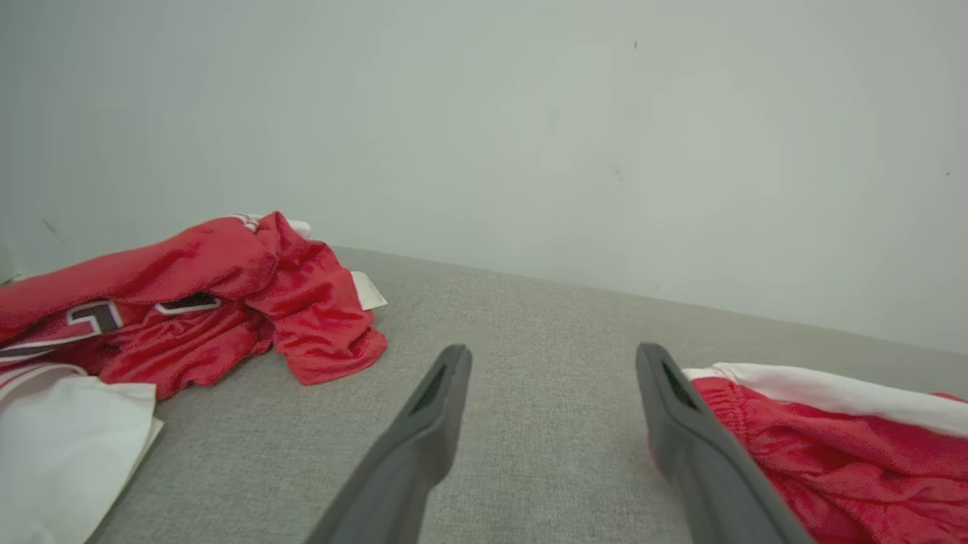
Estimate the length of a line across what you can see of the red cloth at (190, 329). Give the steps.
Actual size ≈ 7.8 cm
Edges: (181, 233), (196, 383)
Size in pixels = sqrt((196 - 181)^2 + (383 - 233)^2) = 151 px
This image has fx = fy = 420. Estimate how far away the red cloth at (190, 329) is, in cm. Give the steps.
Distance from the camera = focal length * actual size / size in pixels = 420 * 7.8 / 151 = 21.7 cm
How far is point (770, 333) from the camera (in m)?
0.416
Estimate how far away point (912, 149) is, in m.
0.626
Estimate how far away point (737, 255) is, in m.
0.705
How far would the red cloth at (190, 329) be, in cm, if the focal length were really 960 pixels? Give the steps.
Distance from the camera = focal length * actual size / size in pixels = 960 * 7.8 / 151 = 49.6 cm
